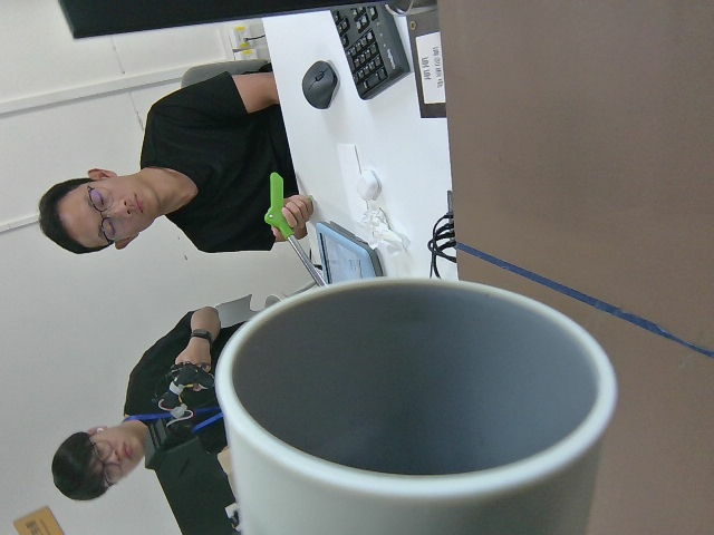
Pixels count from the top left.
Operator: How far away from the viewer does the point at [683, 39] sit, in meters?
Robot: Around 0.356 meters.
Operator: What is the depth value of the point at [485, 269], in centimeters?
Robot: Estimated at 62.3 centimeters.
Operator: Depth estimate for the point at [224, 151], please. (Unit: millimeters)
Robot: Maybe 1321 millimeters.
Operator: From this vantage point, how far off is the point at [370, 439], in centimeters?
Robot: It's 15.5 centimeters away.
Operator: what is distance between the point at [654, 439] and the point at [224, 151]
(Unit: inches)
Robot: About 44.6 inches, straight-line.
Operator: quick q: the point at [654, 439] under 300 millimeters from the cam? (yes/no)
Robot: no
